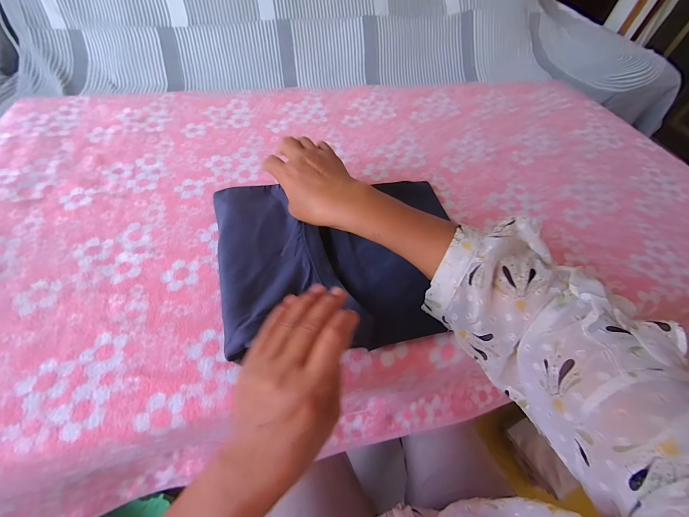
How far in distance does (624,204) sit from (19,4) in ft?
6.658

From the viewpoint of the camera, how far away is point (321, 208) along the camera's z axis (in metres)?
0.323

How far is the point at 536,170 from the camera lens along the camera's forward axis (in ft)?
1.836

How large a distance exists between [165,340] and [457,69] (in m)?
1.575

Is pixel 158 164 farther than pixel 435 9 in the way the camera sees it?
No

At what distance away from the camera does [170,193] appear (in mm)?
445

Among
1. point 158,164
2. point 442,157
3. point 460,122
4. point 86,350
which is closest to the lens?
point 86,350

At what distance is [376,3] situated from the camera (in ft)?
4.068

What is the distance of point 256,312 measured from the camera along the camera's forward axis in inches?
12.10

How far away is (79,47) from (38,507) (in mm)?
1528

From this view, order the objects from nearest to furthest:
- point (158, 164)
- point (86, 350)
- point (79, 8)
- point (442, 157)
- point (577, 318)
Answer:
1. point (577, 318)
2. point (86, 350)
3. point (158, 164)
4. point (442, 157)
5. point (79, 8)

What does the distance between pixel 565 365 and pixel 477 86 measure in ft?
2.328

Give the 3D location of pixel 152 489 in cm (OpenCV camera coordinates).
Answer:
(-27.9, 33.6, 44.2)

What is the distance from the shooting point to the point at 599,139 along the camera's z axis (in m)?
0.650

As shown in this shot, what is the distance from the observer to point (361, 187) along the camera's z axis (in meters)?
0.323

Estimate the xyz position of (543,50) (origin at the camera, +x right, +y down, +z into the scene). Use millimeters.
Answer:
(937, -980, 1432)

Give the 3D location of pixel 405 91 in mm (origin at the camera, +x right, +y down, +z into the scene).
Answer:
(140, -385, 700)

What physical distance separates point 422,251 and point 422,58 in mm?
1366

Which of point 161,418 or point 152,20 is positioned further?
point 152,20

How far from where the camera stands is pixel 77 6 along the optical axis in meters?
1.161

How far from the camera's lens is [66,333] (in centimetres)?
31.2

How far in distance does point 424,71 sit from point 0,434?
1.601 m

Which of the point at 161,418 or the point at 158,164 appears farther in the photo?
the point at 158,164
